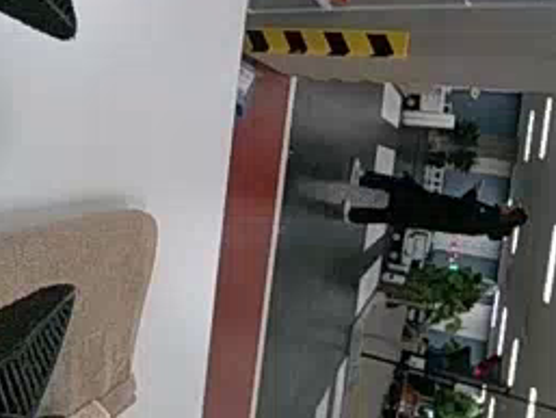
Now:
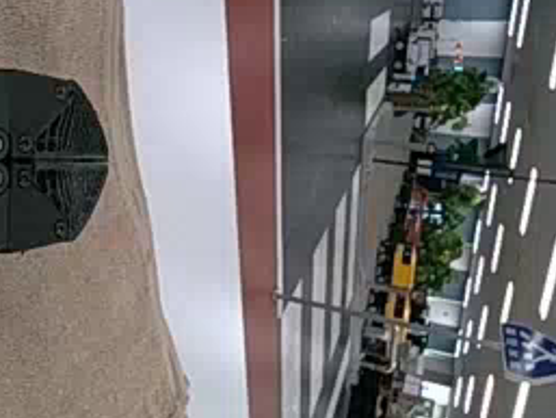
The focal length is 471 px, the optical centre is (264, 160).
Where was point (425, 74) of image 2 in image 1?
[419, 268]
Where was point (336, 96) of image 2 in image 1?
[331, 278]
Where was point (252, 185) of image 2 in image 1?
[229, 372]
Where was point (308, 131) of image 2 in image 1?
[295, 317]
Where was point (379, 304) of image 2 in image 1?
out of view
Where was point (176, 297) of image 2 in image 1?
out of view
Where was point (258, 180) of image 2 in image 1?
[236, 367]
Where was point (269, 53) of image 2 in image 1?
[266, 238]
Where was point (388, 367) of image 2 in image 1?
out of view
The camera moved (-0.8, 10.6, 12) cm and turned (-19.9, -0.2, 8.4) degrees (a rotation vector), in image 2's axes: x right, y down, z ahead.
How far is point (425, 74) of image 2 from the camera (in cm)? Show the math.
In image 1: (419, 268)
Lens distortion: small
Without the rotation = (419, 268) rotated by (19.9, 0.2, -8.4) degrees = (421, 79)
Parallax in y = 79 - 74 = 5 px, too small to triangulate
Depth by eye ≈ 892.9 cm
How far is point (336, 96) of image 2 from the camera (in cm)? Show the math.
In image 1: (331, 278)
Lens distortion: small
Without the rotation = (331, 278) rotated by (19.9, 0.2, -8.4) degrees = (335, 102)
Parallax in y = 102 - 96 = 6 px, too small to triangulate
Depth by eye ≈ 482.7 cm
